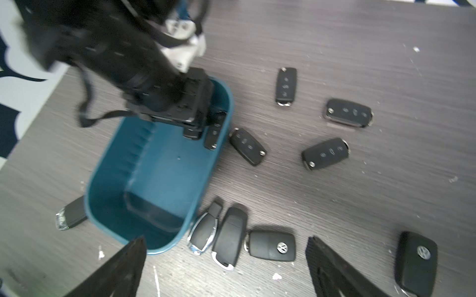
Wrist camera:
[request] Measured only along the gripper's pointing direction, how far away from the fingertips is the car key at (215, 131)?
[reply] 8.0 in.
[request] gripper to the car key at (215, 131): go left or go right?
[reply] Left, that's it.
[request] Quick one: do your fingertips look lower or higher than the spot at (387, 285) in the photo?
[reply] In the photo, the fingertips appear higher than the spot at (387, 285).
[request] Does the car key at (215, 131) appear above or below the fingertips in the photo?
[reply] In the photo, the car key at (215, 131) is above the fingertips.
